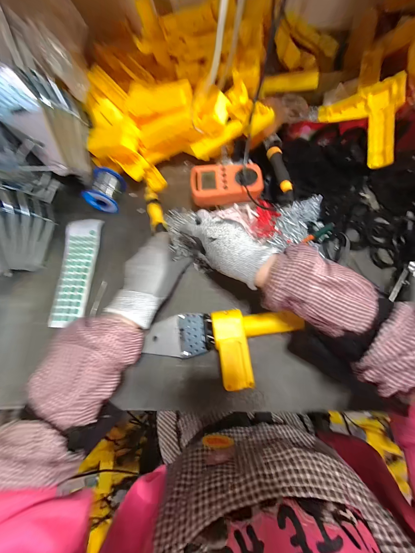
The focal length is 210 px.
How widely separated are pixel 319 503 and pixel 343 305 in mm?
191

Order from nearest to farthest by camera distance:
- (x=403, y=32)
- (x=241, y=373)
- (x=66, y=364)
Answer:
(x=66, y=364) < (x=241, y=373) < (x=403, y=32)

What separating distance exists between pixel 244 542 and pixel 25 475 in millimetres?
209

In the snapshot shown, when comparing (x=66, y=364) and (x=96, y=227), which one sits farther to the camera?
(x=96, y=227)

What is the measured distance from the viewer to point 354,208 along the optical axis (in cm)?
39.9

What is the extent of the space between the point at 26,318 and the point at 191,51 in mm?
605

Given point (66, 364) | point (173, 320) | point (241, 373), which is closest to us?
point (66, 364)

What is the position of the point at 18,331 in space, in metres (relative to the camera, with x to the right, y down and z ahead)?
(-0.346, 0.100, 0.379)

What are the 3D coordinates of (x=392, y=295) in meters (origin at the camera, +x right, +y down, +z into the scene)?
(0.312, 0.032, 0.349)

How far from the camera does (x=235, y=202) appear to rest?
1.283 ft

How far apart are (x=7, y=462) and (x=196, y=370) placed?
0.741ft

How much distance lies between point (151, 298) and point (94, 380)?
12.0 centimetres

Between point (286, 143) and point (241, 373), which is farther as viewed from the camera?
point (286, 143)

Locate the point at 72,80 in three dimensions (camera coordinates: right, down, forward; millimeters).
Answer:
(-226, -330, 348)

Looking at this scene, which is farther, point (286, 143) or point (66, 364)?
point (286, 143)

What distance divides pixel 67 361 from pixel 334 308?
0.326 metres

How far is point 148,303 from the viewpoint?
302 mm

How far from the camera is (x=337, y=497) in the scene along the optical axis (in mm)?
198

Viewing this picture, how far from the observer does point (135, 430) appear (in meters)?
0.911

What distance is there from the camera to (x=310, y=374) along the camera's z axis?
0.336 metres

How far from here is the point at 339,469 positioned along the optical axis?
230 millimetres

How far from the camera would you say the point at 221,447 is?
0.986 feet

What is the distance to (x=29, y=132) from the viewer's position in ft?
1.069
